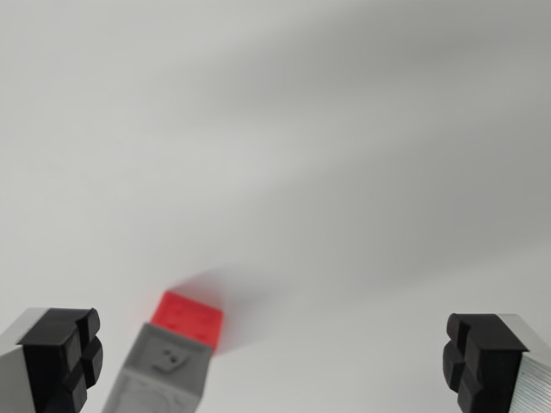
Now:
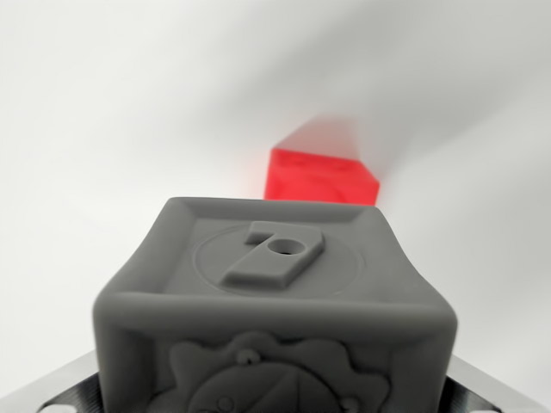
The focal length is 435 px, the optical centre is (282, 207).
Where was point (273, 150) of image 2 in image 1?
[165, 292]
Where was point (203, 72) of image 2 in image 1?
[131, 235]
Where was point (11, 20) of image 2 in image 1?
[7, 173]
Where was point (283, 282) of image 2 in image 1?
out of view
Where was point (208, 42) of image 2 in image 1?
[138, 218]
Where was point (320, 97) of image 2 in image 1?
[205, 267]
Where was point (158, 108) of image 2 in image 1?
[95, 248]
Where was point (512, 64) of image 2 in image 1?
[327, 277]
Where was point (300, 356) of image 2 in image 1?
out of view
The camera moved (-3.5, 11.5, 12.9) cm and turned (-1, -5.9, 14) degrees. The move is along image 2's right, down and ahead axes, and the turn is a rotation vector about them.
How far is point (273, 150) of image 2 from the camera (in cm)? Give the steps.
Match in image 1: (165, 292)
Lens distortion: small
Corrected for the turn = (165, 292) rotated by (1, 5.9, -14) degrees = (234, 302)
Disparity in y = 302 - 150 = 152 px
Pixels from centre = 302 - 207 = 95 px
Depth = (focal length · move down - pixels from centre · move ahead) / disparity = (435 · 11.5 - 95 · 12.9) / 152 = (5002.5 - 1225.5) / 152 = 3777 / 152 = 24.8 cm
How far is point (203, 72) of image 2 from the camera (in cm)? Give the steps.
Match in image 1: (131, 235)
Lens distortion: small
Corrected for the turn = (131, 235) rotated by (1, 5.9, -14) degrees = (189, 256)
Disparity in y = 256 - 72 = 184 px
Pixels from centre = 256 - 207 = 49 px
Depth = (focal length · move down - pixels from centre · move ahead) / disparity = (435 · 11.5 - 49 · 12.9) / 184 = (5002.5 - 632.1) / 184 = 4370.4 / 184 = 23.8 cm
